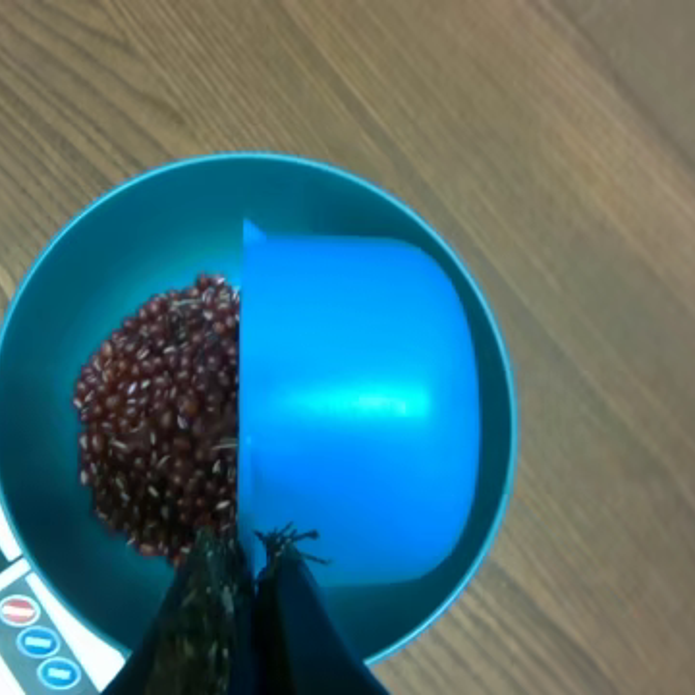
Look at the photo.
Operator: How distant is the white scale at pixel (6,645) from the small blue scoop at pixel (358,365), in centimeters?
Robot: Estimated: 20.6cm.
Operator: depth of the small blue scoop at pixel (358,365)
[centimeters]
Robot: Roughly 11.1cm from the viewpoint.
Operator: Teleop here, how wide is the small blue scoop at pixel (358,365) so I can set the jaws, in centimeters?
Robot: Just about 4.5cm.
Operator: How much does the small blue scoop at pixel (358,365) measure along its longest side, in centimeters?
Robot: Around 7.0cm, longest side.
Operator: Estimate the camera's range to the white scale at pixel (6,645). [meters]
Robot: Approximately 0.240m.
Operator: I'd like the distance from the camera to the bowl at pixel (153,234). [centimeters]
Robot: That's 23.0cm.
